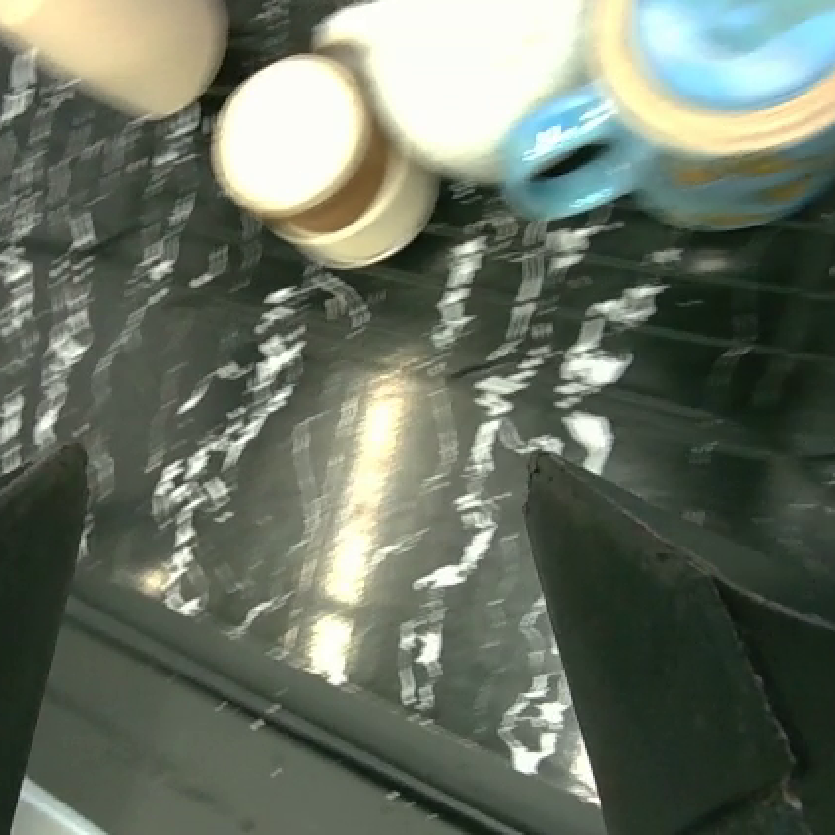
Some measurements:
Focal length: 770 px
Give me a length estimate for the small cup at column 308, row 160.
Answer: Around 10.6 centimetres.
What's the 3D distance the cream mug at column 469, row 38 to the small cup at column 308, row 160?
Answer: Around 7.7 centimetres.
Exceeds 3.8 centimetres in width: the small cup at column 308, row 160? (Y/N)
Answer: Y.
